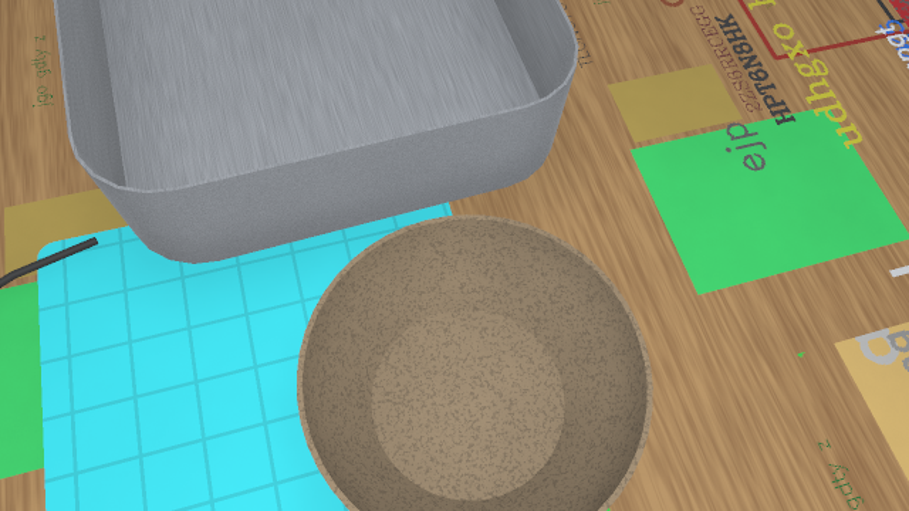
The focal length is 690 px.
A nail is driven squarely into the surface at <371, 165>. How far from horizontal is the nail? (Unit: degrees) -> about 0°
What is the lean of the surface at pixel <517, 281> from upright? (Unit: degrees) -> about 32°
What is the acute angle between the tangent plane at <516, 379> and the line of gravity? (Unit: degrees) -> about 90°
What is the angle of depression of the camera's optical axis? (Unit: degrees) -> about 64°
